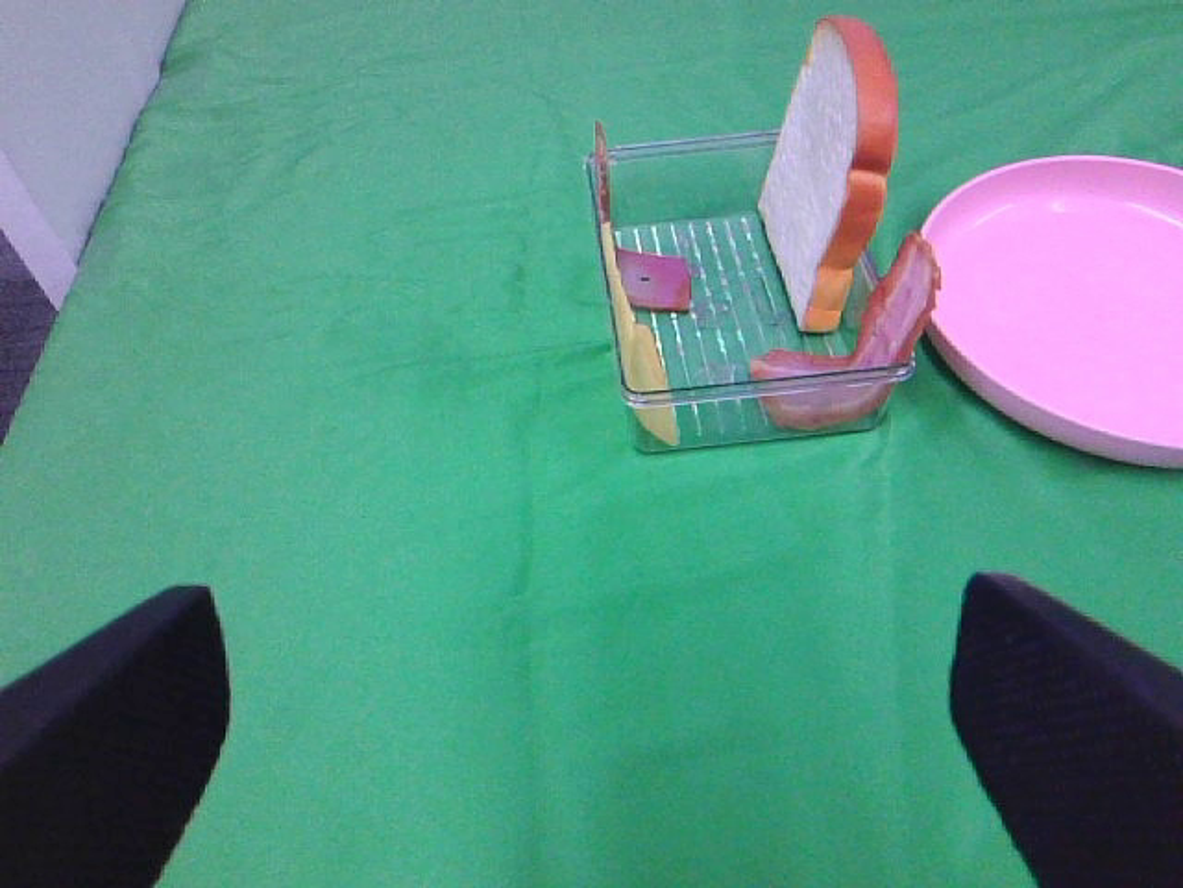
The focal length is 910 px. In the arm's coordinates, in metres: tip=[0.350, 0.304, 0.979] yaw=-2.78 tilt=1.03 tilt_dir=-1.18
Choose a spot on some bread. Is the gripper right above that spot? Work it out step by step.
Bread: pixel (823, 193)
Spot straight below the gripper: below the picture
Offset right in the picture ≈ 0.111 m
Offset up in the picture ≈ 0.307 m
Picture right, in the arm's axes = (cos(yaw), sin(yaw)) = (cos(-2.78), sin(-2.78)) = (-0.935, -0.354)
Picture up, in the arm's axes = (-sin(yaw), cos(yaw)) = (0.354, -0.935)
Move = offset right × picture right + offset up × picture up = 0.111 × (-0.935, -0.354) + 0.307 × (0.354, -0.935) = (0.005, -0.326) m
Target = tip + move = (0.350, 0.304) + (0.005, -0.326) = (0.355, -0.022) m
Distance to move = √(0.005² + (-0.326)²) = 0.326 m
Lined up (within 0.02 m)? 0.326 ≥ 0.02, so no
